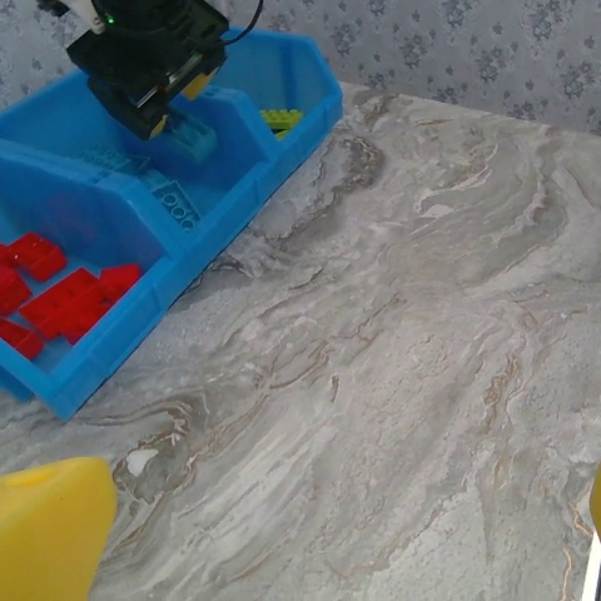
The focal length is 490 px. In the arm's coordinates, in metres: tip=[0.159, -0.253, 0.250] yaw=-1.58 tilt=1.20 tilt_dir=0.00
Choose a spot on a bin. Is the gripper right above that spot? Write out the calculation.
Bin: at (63, 374)
Spot straight below the gripper: below the image
Gap right in the image ≈ -0.201 m
Gap up in the image ≈ 0.151 m
Image right, in the arm's axes = (cos(yaw), sin(yaw)) = (cos(-1.58), sin(-1.58)) = (-0.009, -1.000)
Image up, in the arm's axes = (-sin(yaw), cos(yaw)) = (1.000, -0.009)
Move = gap right × image right + gap up × image up = -0.201 × (-0.009, -1.000) + 0.151 × (1.000, -0.009) = (0.153, 0.200) m
New position = tip + move = (0.159, -0.253) + (0.153, 0.200) = (0.312, -0.053) m
Length of the move = √(0.153² + 0.200²) = 0.252 m
Lined up (within 0.02 m)? 0.252 ≥ 0.02, so no
